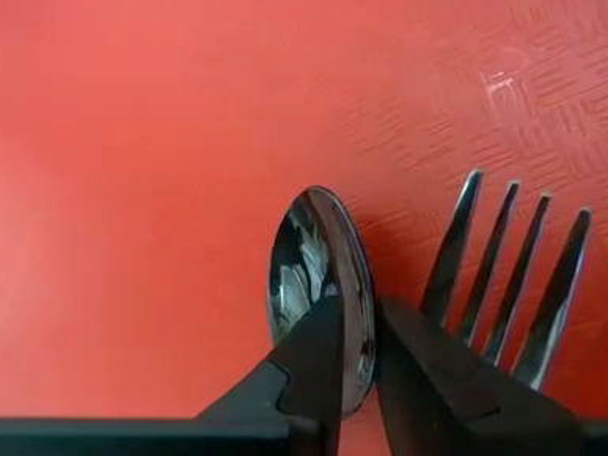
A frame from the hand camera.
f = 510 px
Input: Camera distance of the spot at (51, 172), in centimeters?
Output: Around 19 cm
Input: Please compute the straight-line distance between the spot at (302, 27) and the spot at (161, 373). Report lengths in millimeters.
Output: Around 111 mm
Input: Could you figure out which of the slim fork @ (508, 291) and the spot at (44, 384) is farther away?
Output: The spot at (44, 384)
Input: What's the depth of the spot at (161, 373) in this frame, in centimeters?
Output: Around 16 cm
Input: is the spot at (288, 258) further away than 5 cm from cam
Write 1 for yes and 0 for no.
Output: 1
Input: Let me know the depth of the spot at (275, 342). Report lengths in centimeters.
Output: Around 12 cm
